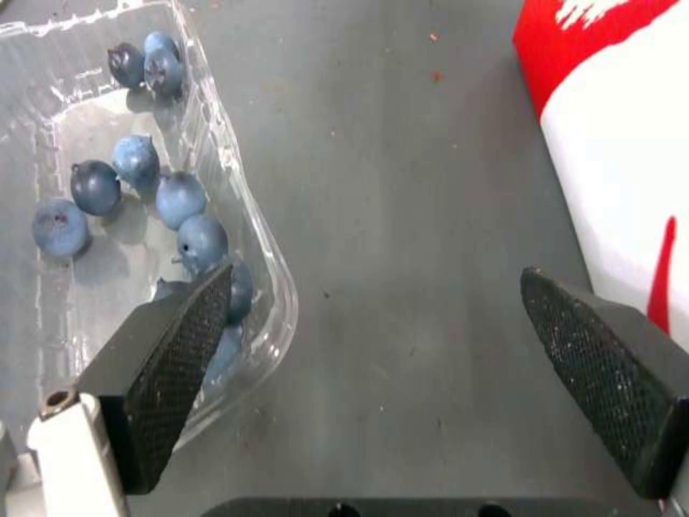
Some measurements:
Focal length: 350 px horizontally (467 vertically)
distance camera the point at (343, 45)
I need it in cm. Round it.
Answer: 23 centimetres
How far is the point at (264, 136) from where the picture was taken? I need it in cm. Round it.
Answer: 19 centimetres
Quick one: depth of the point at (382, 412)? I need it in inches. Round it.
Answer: 5 inches
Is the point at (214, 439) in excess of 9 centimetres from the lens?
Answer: yep
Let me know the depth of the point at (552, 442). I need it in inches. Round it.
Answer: 5 inches
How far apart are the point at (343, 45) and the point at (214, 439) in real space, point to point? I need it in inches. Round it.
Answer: 8 inches
